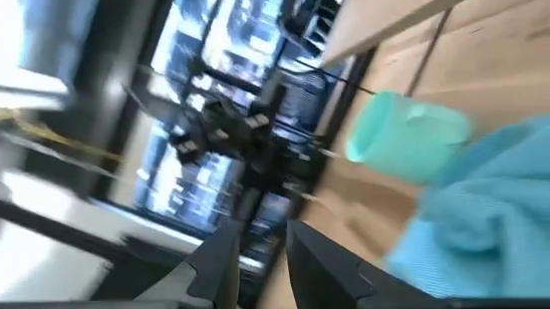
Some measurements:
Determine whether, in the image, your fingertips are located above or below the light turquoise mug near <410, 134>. below
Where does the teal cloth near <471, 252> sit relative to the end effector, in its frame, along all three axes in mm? right: 160 millimetres, then down: 77 millimetres, then forward: 104 millimetres
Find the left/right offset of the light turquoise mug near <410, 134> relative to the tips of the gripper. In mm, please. right: 161 millimetres
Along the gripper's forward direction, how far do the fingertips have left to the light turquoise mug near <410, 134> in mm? about 215 millimetres
